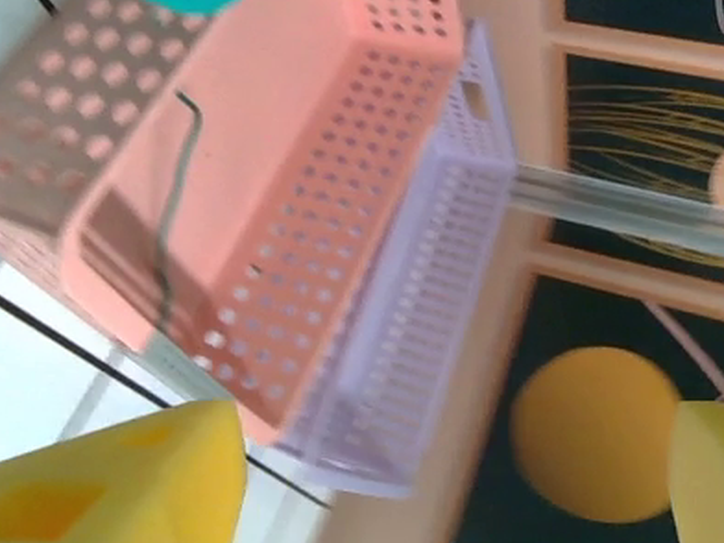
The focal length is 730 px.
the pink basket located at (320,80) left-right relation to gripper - left
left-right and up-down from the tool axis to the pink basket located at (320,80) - 0.088 m left; 0.094 m down
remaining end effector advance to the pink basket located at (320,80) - 0.400 m
